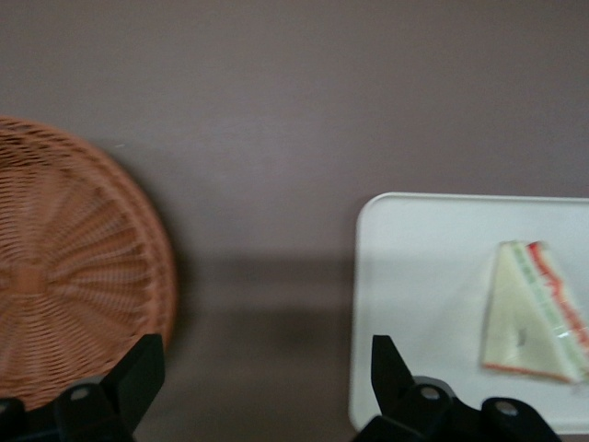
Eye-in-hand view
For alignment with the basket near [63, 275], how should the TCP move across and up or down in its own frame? left by 8.4 inches, down by 1.0 inches
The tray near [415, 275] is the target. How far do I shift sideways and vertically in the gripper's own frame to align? right by 5.5 inches, down by 1.4 inches
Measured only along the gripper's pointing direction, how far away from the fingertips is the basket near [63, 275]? 7.0 inches
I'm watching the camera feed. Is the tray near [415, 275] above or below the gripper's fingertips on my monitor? above
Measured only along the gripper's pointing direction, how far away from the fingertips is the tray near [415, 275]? 8.4 inches
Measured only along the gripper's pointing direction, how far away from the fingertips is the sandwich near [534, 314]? 7.2 inches
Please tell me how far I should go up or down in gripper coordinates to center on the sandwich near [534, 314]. down by 2.7 inches
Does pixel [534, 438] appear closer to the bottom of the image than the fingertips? yes
